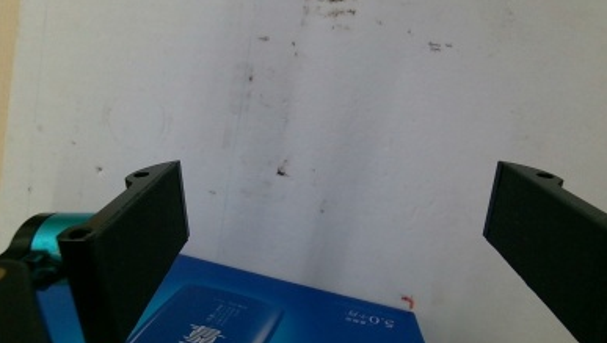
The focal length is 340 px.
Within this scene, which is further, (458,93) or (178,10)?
(178,10)

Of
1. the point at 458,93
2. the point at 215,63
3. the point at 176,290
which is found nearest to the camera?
the point at 176,290

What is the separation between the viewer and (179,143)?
27.7 cm

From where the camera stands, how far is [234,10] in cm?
26.2

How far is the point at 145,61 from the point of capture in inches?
10.86

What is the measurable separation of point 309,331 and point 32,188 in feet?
0.898

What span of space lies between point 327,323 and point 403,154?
5.10 inches

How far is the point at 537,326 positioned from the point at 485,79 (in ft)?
0.605

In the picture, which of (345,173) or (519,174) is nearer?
(519,174)

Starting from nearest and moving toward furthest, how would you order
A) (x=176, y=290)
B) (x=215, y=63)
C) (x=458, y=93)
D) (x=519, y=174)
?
(x=519, y=174) < (x=176, y=290) < (x=458, y=93) < (x=215, y=63)

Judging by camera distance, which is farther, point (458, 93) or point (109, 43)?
point (109, 43)

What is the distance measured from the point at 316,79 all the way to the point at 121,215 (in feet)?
0.679

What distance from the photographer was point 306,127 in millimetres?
261

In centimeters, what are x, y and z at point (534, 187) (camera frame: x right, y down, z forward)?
(5.5, 0.4, 8.1)

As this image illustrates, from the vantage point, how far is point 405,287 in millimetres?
258

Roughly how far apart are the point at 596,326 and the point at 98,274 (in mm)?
96

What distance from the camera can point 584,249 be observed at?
0.067 metres

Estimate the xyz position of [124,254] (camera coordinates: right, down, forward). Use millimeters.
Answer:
(-38, 18, 73)

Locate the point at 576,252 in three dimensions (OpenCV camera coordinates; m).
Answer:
(0.056, 0.017, 0.068)

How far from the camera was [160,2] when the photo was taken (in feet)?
0.887

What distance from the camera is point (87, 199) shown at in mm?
293

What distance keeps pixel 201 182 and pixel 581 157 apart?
0.920ft

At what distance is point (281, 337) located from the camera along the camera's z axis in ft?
0.628
